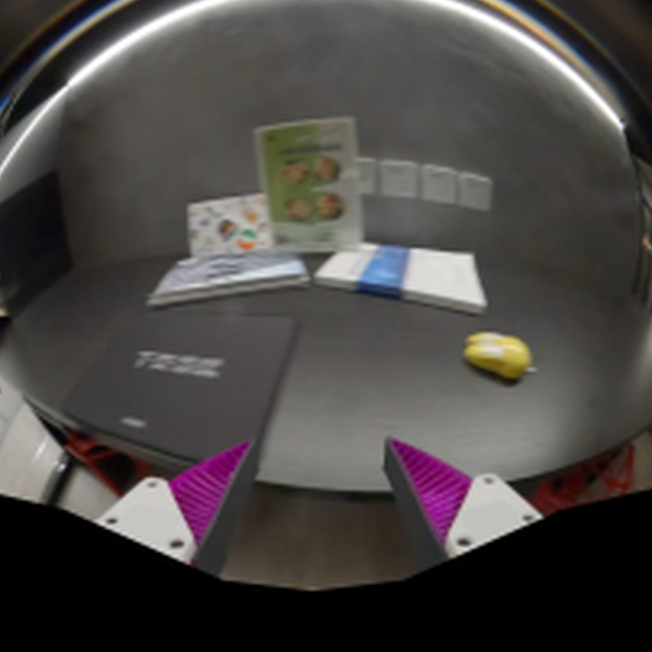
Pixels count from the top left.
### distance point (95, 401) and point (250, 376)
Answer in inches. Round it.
8

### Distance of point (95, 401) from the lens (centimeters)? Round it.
25

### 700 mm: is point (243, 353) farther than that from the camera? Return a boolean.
False

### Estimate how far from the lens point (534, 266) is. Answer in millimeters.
647

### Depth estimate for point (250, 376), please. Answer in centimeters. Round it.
31

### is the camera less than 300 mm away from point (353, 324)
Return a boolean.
False

